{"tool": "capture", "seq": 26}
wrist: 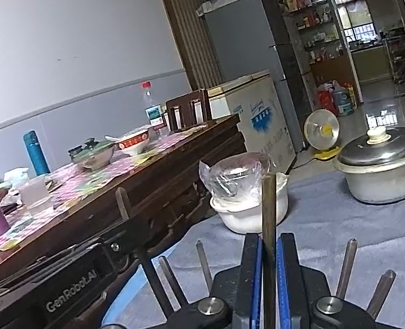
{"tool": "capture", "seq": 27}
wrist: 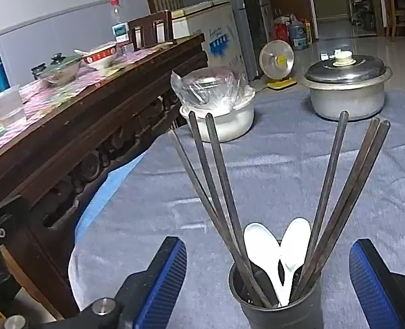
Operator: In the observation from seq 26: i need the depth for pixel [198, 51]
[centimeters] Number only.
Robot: 301
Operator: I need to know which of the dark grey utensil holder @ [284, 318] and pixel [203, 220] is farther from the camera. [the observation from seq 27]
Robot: pixel [203, 220]
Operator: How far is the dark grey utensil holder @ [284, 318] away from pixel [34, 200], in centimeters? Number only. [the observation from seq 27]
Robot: 49
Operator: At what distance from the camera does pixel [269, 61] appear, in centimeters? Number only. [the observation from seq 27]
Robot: 270
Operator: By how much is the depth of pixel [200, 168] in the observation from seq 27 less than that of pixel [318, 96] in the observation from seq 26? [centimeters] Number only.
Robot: 338
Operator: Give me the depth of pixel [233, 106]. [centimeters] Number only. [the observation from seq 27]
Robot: 68
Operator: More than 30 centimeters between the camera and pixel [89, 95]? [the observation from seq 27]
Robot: yes
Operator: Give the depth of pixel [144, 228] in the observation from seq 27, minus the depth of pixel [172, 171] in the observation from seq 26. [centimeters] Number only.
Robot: -32
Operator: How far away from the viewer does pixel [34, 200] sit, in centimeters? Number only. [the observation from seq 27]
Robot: 54
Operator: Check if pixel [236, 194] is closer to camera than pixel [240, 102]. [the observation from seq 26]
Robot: yes
